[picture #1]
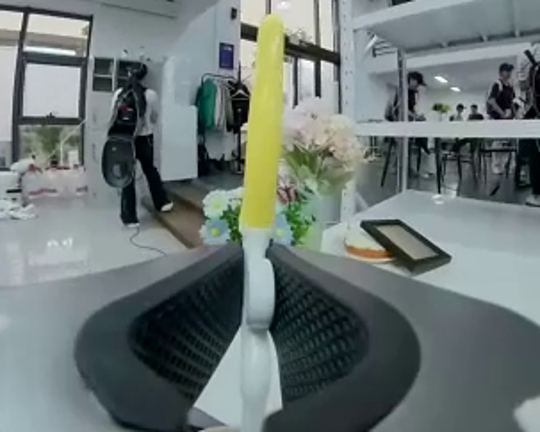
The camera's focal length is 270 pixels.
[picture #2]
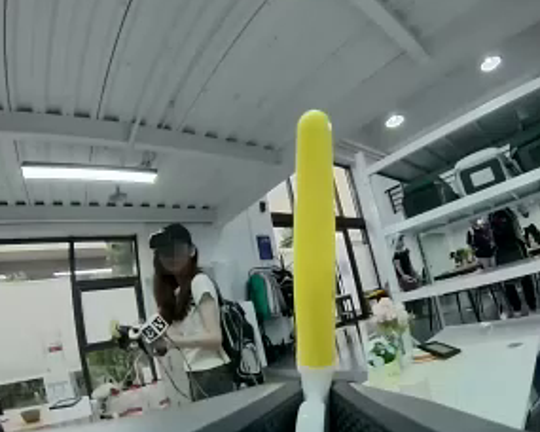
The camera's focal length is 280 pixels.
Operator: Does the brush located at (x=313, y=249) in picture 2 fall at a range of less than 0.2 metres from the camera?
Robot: Yes.
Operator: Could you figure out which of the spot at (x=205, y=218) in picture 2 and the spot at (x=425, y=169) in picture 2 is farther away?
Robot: Depth comparison of the spot at (x=205, y=218) in picture 2 and the spot at (x=425, y=169) in picture 2: the farther is the spot at (x=205, y=218) in picture 2.
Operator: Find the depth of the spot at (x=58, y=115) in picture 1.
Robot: In camera coordinates, the spot at (x=58, y=115) in picture 1 has a depth of 2.89 metres.
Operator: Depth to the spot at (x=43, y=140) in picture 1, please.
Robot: The spot at (x=43, y=140) in picture 1 is at a depth of 2.85 metres.
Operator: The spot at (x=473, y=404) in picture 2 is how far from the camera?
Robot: The camera sees the spot at (x=473, y=404) in picture 2 at a depth of 0.52 metres.
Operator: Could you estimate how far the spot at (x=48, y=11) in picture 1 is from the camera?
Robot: As far as I can tell, the spot at (x=48, y=11) in picture 1 is 2.24 metres from the camera.
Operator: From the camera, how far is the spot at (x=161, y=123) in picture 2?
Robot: The camera is separated from the spot at (x=161, y=123) in picture 2 by 2.67 metres.
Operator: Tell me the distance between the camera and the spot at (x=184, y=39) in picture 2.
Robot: The camera sees the spot at (x=184, y=39) in picture 2 at a depth of 1.86 metres.
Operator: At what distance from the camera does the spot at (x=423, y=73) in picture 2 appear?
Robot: The distance between the lens and the spot at (x=423, y=73) in picture 2 is 2.10 metres.
